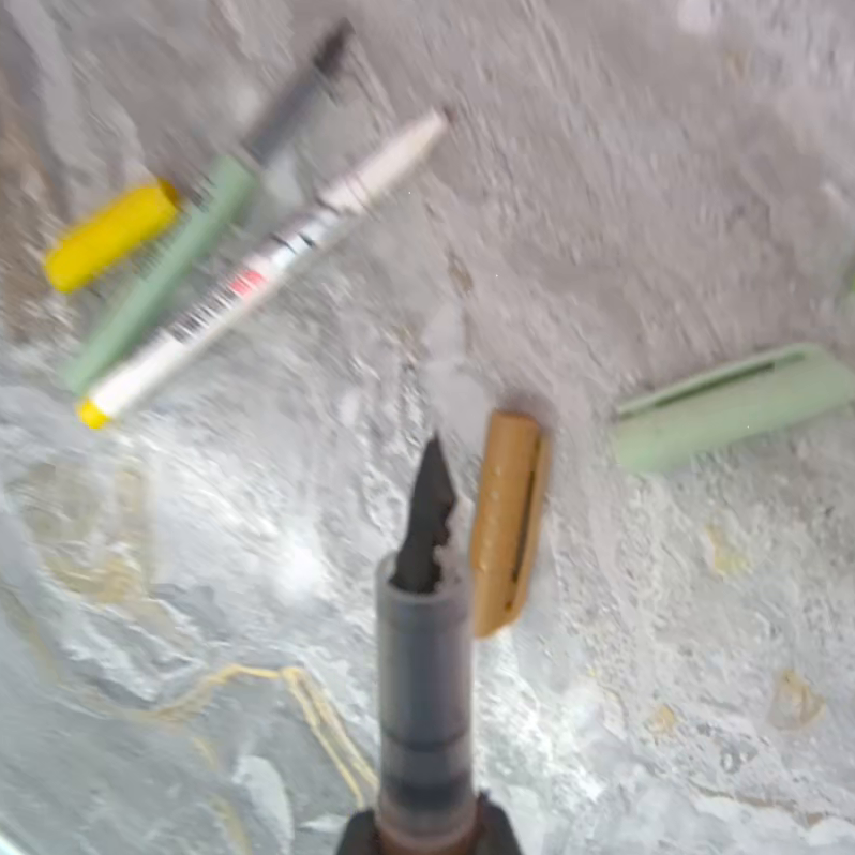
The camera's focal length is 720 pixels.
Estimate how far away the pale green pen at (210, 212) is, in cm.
19.1
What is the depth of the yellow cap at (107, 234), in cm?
20.6
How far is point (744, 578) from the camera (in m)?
0.190
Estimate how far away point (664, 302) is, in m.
0.185
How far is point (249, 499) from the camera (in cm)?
21.3
